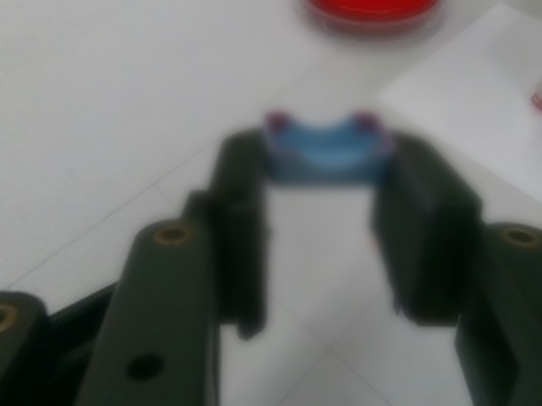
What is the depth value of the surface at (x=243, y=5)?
24.8 centimetres

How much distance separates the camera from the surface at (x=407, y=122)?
19.3 centimetres

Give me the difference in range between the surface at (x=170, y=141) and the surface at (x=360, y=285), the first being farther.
4.2 centimetres

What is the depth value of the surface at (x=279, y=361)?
13.8 centimetres

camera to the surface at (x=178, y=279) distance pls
6.6 centimetres

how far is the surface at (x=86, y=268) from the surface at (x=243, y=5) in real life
16.5 centimetres

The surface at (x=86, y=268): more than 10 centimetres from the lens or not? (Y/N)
Y

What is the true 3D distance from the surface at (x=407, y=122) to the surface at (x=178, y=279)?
15.3 centimetres

